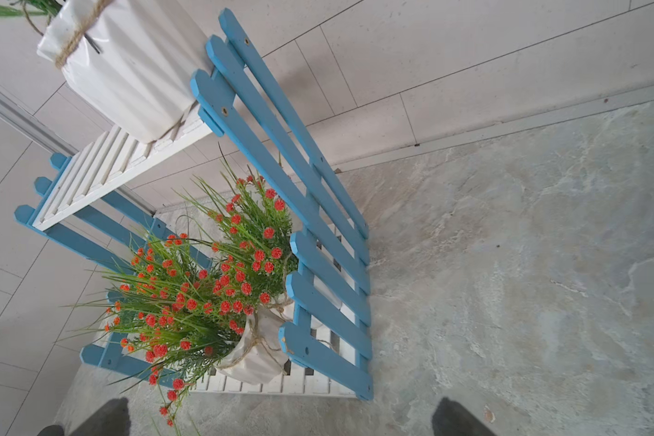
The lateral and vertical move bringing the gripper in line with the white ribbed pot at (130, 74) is ten centimetres to the left and eight centimetres up.
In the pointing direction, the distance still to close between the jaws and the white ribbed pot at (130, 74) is sixteen centimetres.
